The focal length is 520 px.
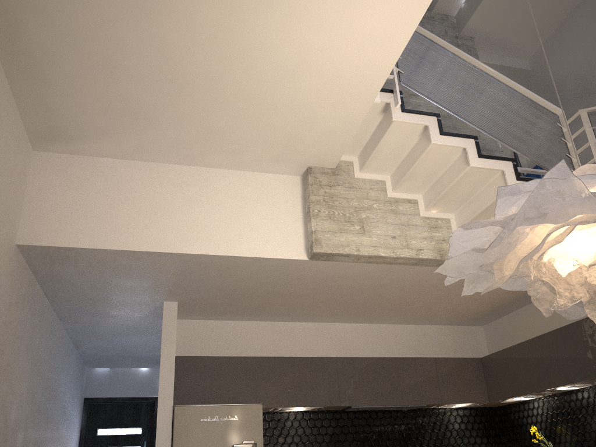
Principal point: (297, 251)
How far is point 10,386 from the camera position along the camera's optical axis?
12.7 feet

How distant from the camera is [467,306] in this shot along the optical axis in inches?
231

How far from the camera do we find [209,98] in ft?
12.0

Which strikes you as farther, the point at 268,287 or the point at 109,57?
the point at 268,287

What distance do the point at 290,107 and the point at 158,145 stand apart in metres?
1.14

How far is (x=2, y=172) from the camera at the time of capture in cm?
341

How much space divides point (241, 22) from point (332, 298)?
3030 mm

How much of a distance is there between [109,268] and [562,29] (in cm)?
533

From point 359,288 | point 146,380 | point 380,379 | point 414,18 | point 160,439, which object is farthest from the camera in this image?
point 146,380

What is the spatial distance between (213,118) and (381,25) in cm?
140

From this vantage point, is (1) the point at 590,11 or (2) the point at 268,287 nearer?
(2) the point at 268,287

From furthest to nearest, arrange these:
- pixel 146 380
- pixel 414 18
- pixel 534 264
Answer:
pixel 146 380, pixel 414 18, pixel 534 264

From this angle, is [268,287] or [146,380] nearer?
[268,287]

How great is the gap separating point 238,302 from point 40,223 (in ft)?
6.86

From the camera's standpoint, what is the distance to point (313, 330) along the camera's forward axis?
612 centimetres

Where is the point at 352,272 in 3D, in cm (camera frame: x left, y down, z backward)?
(-50, 19, -469)

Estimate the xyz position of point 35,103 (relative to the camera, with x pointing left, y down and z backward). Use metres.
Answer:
(1.84, -1.04, -3.62)

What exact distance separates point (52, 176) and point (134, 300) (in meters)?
1.52

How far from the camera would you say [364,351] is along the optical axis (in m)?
6.18

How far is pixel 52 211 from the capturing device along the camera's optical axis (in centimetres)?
397

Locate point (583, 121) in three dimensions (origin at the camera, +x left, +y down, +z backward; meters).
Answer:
(-2.23, -1.01, -4.02)

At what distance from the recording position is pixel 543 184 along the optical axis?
4.96ft

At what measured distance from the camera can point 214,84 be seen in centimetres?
353
